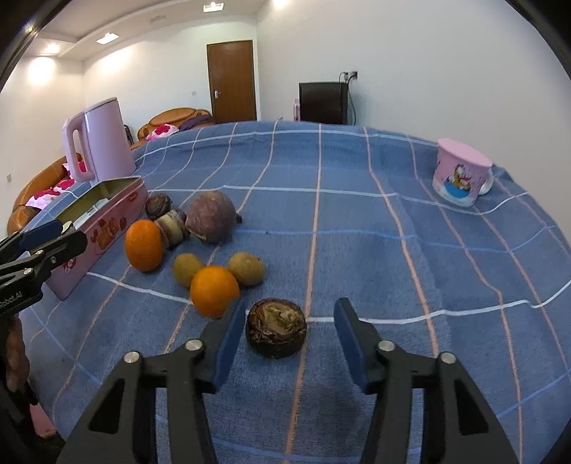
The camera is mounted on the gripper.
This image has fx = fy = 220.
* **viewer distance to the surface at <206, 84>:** 306.0 centimetres.
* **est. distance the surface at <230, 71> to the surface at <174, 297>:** 454.0 centimetres.
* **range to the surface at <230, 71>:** 307.0 centimetres.
